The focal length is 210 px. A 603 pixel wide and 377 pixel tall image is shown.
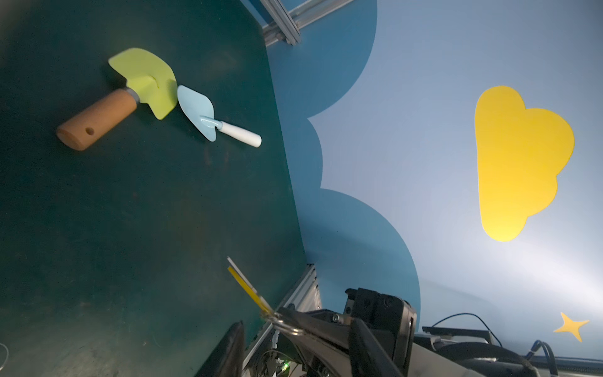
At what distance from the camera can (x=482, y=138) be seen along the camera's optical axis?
52.5 centimetres

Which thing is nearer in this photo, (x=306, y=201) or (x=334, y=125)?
(x=334, y=125)

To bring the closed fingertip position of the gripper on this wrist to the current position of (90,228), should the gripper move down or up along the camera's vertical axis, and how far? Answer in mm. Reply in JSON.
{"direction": "up", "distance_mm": 33}

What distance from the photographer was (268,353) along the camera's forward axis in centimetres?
43.9

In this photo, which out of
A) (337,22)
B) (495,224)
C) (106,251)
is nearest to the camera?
(106,251)

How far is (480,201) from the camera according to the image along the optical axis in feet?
1.797

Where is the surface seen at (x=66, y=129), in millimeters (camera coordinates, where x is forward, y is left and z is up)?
(188, 205, 67)

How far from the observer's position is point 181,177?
305 mm

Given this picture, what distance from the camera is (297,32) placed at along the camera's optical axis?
1.993ft

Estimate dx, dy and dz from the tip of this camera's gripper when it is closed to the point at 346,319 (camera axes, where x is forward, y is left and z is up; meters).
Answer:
(0.098, -0.046, -0.043)

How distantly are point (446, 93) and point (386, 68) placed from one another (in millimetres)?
163

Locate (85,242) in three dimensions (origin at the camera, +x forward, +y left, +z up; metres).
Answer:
(0.202, 0.203, -0.029)

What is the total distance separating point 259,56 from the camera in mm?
566

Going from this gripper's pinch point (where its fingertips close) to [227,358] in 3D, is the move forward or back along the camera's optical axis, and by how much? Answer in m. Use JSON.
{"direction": "back", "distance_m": 0.024}

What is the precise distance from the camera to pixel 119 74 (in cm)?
24.7

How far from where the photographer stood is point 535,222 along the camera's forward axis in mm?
516

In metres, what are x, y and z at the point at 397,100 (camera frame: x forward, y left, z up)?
(0.575, -0.276, 0.277)

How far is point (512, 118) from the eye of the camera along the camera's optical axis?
50.0cm

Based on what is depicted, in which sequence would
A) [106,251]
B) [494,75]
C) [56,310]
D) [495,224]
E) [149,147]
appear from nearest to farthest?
[56,310] → [106,251] → [149,147] → [494,75] → [495,224]

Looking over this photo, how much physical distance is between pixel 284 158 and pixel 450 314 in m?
0.650

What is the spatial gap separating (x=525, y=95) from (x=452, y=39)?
20.6 cm

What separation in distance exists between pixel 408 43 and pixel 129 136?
2.149ft

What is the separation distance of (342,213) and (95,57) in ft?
1.977

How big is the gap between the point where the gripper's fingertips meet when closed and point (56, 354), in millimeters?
226

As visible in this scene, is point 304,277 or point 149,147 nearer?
point 149,147

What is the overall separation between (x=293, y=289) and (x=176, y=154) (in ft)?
1.404

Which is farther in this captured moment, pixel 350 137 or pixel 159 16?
pixel 350 137
